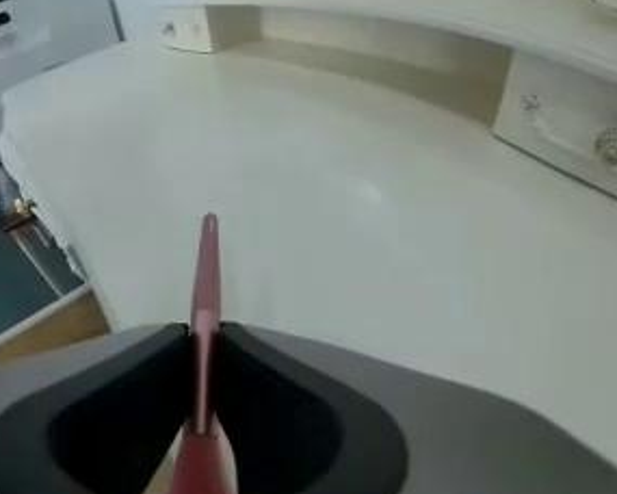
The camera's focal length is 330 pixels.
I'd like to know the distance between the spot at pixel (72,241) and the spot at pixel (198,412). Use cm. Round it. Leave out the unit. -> 17
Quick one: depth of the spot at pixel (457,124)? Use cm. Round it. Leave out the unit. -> 28
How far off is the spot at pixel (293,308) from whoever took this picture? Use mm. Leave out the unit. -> 168
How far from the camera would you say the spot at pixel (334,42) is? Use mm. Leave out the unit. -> 405
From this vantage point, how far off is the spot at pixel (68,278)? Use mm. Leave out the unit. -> 978
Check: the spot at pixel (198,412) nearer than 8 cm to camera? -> no
